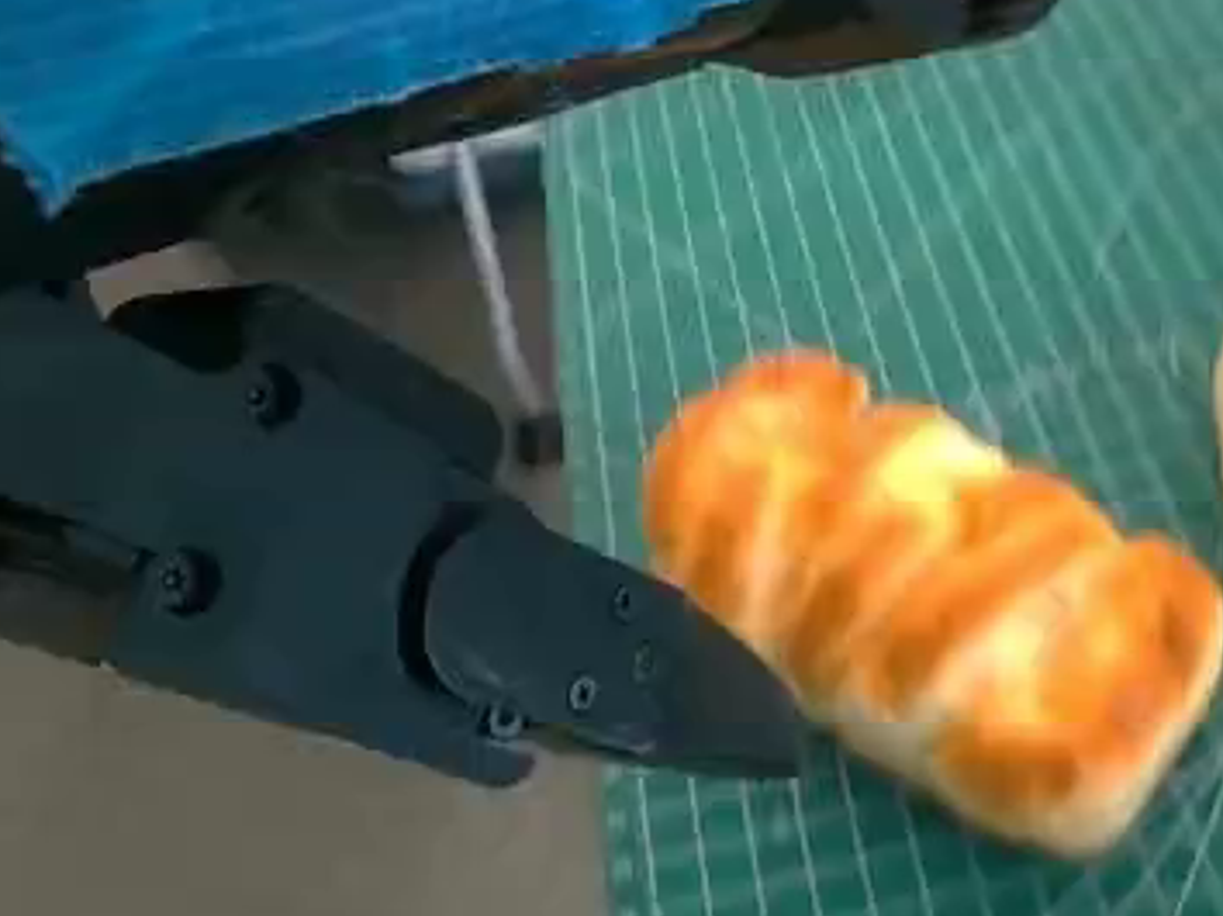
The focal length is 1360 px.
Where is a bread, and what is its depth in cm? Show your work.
Position in the image: (944, 599)
Endpoints: (656, 442), (1179, 747)
Apparent size = √((1179 - 656)² + (747 - 442)²) = 605 px
Actual size ≈ 10.6 cm
Distance from the camera = focal length · actual size / apparent size = 1360 · 10.6 / 605 = 23.8 cm
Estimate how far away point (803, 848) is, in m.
0.246
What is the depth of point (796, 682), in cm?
23.1
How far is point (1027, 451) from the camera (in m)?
0.291
